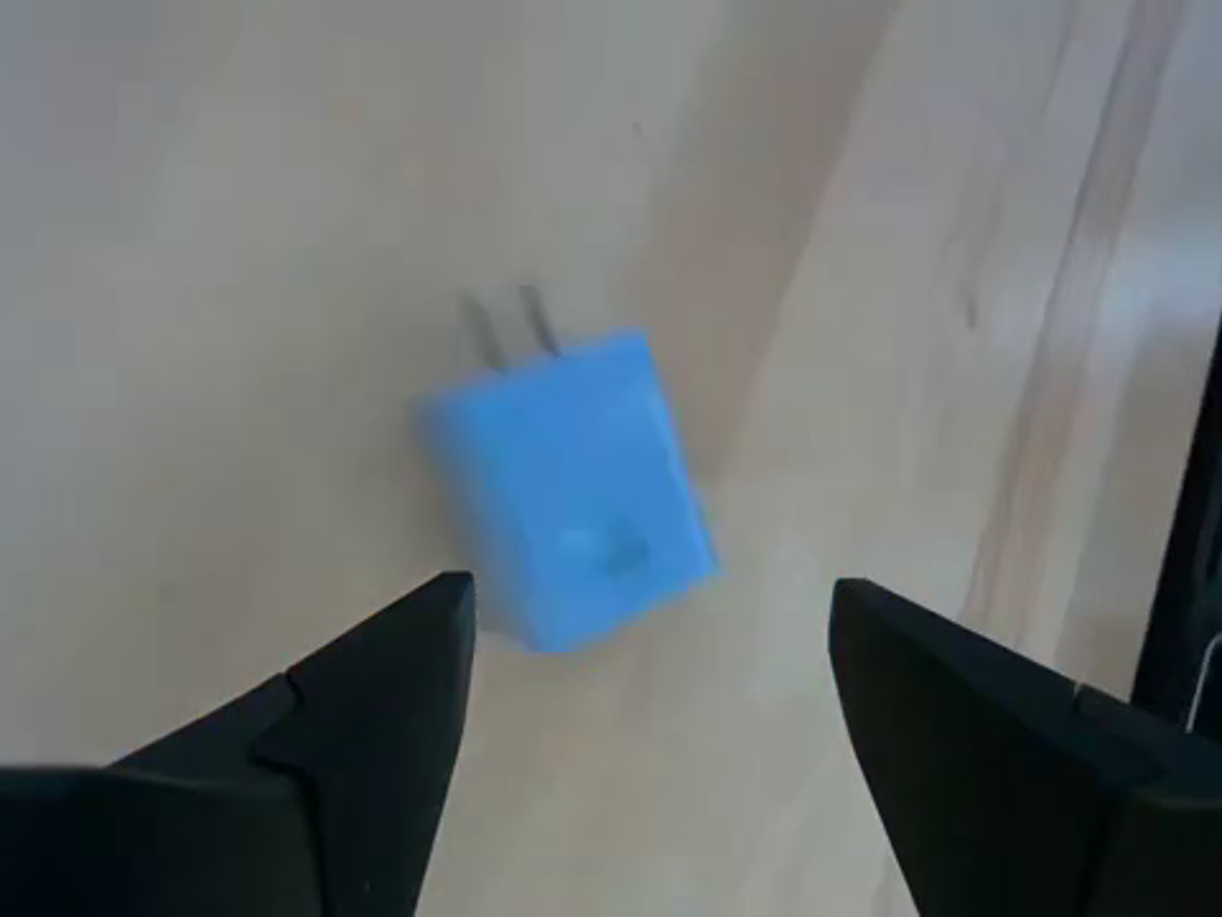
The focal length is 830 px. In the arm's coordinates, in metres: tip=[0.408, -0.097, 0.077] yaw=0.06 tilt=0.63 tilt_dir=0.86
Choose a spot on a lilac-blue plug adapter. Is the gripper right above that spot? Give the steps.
Lilac-blue plug adapter: pixel (571, 490)
Where the gripper would land: (456, 584)
Gap right in the picture ~ 0.014 m
Gap up in the picture ~ 0.019 m
Picture right, in the arm's axes = (cos(yaw), sin(yaw)) = (cos(0.06), sin(0.06)) = (0.998, 0.060)
Picture up, in the arm's axes = (-sin(yaw), cos(yaw)) = (-0.060, 0.998)
Move = gap right * picture right + gap up * picture up = 0.014 * (0.998, 0.060) + 0.019 * (-0.060, 0.998) = (0.013, 0.020) m
New position = tip + move = (0.408, -0.097) + (0.013, 0.020) = (0.421, -0.077) m
Length of the move = sqrt(0.013**2 + 0.020**2) = 0.024 m
Lined up (within 0.02 m)? 0.024 >= 0.02, so no
